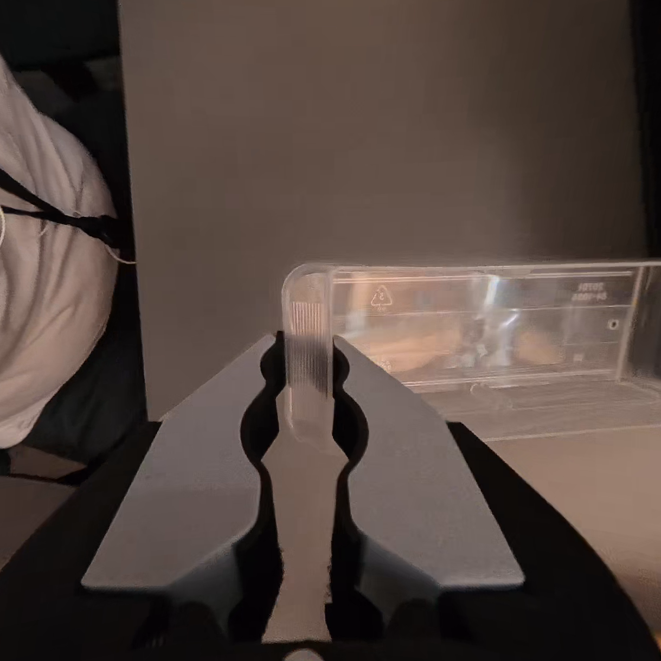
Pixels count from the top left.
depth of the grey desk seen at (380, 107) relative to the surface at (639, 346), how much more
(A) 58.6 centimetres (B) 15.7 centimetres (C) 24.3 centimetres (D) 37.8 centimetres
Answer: B
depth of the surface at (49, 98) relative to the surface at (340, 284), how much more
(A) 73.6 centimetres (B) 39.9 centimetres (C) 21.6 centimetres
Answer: B
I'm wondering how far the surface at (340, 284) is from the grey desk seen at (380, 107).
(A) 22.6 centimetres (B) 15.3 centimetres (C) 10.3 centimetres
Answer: A
